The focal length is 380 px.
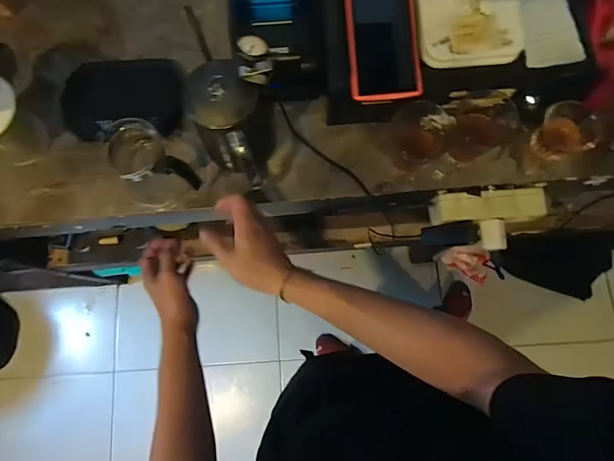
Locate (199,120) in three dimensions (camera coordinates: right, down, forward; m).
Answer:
(-0.122, -0.126, 0.436)

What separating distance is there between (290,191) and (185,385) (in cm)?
28.7

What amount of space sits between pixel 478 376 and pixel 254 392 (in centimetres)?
105.2

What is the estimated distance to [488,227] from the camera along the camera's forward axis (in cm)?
55.9

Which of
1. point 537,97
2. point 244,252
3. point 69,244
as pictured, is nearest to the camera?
point 244,252

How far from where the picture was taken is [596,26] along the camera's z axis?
0.510 m

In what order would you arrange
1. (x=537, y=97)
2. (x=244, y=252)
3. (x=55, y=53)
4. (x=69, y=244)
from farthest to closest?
(x=69, y=244)
(x=55, y=53)
(x=537, y=97)
(x=244, y=252)

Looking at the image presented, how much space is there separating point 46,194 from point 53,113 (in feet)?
0.426

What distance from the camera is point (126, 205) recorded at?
54.7cm

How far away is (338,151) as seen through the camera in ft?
1.878

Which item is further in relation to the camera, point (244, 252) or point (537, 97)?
point (537, 97)

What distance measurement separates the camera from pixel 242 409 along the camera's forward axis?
4.051 ft

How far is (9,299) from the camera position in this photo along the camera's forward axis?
1.353m

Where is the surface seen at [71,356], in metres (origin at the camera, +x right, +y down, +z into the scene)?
(-0.862, 0.461, 1.396)

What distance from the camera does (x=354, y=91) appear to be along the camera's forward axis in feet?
1.500

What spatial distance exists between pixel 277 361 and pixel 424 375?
998mm

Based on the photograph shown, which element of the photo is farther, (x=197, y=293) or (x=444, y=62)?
(x=197, y=293)

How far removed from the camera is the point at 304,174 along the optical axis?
55.2 cm

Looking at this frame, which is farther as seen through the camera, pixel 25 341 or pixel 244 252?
pixel 25 341

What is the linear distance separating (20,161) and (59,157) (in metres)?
0.055

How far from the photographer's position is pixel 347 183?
0.549m

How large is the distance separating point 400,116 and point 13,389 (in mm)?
1592

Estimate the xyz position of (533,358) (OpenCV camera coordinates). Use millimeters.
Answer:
(795, 447, 1345)
